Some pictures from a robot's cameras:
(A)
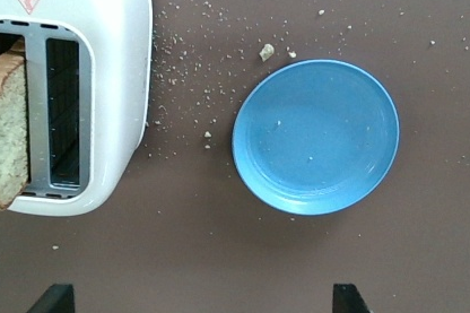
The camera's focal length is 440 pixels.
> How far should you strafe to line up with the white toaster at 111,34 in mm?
Left: 84 mm.
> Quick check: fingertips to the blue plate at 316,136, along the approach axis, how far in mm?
Approx. 376 mm.
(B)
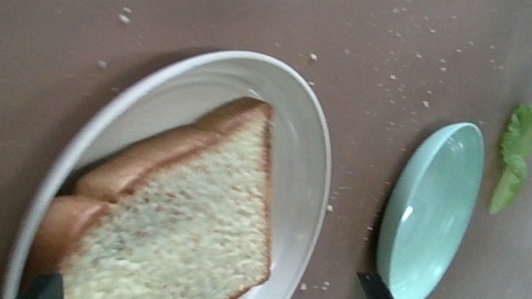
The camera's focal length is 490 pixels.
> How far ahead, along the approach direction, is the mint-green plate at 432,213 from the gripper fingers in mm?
Approx. 362 mm.
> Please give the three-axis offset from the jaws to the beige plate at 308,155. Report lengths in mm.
Right: 51 mm / up: 13 mm / forward: 146 mm.
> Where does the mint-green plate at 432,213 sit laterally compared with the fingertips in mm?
Right: 215 mm.
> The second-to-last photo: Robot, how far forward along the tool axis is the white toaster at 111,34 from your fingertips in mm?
Approx. 182 mm.
